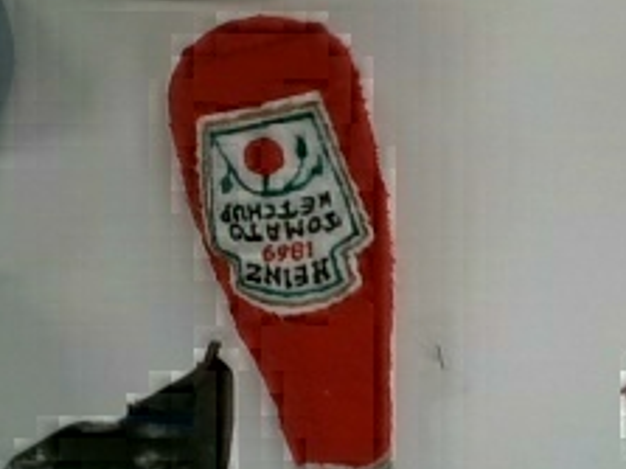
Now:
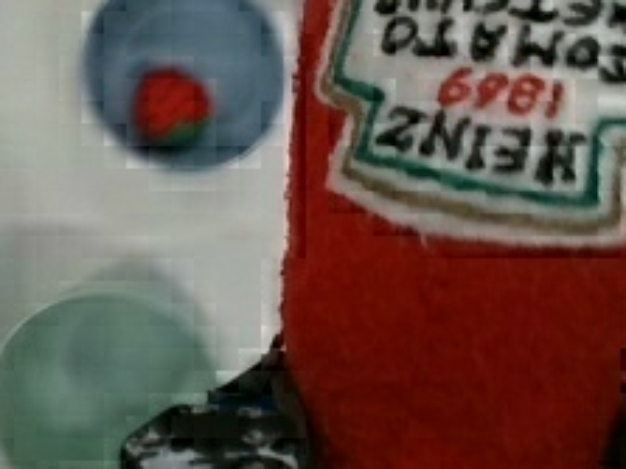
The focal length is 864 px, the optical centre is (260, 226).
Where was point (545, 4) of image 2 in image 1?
moved
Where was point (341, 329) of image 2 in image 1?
moved
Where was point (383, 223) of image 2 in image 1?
moved
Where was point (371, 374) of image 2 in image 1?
moved
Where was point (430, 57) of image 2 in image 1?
moved
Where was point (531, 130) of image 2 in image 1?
moved
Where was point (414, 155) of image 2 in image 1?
moved
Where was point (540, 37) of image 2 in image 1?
moved
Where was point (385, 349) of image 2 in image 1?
moved
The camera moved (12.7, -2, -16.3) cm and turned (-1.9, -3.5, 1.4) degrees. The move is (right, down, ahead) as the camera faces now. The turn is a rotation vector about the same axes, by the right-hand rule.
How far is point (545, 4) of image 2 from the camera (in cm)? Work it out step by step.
Same point in image 1: it moved, so can't triangulate
Depth by eye ≈ 13.2 cm
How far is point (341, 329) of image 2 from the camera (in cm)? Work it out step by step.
Same point in image 1: it moved, so can't triangulate
Depth by eye ≈ 14.0 cm
